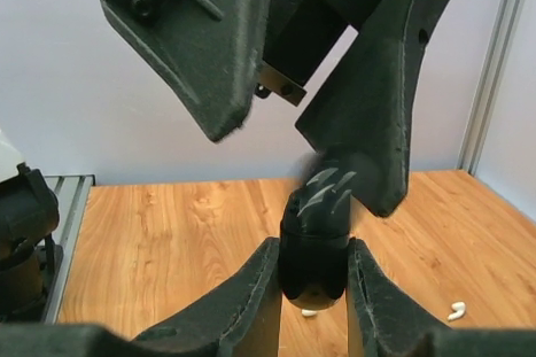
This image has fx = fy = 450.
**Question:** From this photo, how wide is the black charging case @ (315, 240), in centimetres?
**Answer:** around 2.0 cm

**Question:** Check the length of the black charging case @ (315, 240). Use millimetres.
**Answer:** around 45 mm

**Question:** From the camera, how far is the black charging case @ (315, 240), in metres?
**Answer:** around 0.124 m

